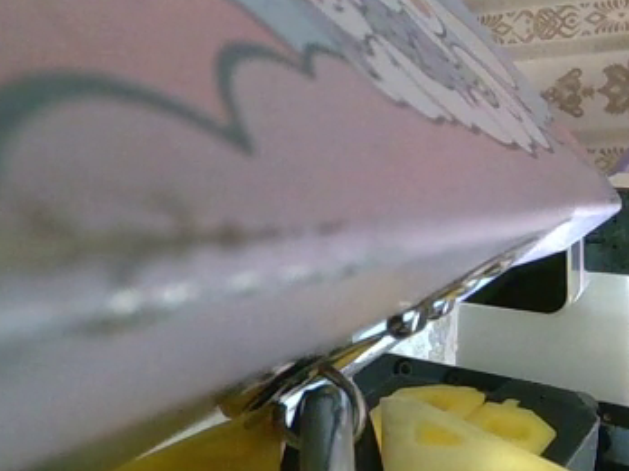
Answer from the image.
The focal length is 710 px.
[request] So which is further, the spot at pixel (226,452) or the spot at pixel (519,392)?
[reply] the spot at pixel (519,392)
[request] So which is further, the spot at pixel (172,455) or the spot at pixel (382,390)?
[reply] the spot at pixel (382,390)
[request] So which is further, the spot at pixel (152,457) or the spot at pixel (622,2)?
[reply] the spot at pixel (622,2)
[request] Distance of the spot at pixel (445,383) from the lens?
[reply] around 0.192 metres
[request] In three-dimensional space, how far apart are the spot at pixel (382,390) and the spot at pixel (172,455)?
[reply] around 0.123 metres
